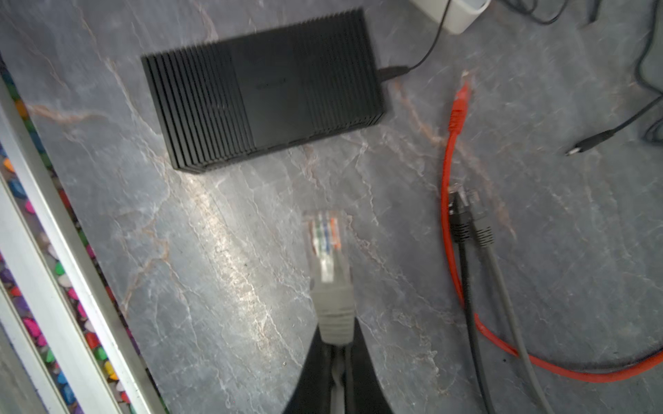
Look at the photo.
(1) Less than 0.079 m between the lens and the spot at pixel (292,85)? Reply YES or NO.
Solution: NO
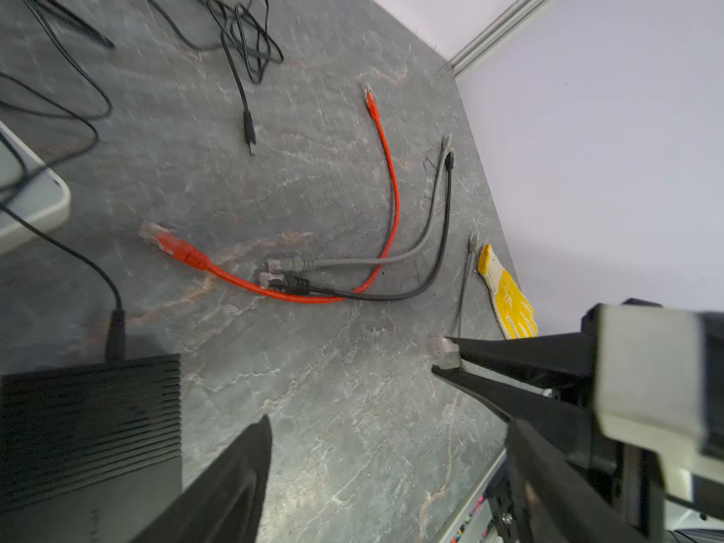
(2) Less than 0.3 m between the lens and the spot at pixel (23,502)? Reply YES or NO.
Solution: YES
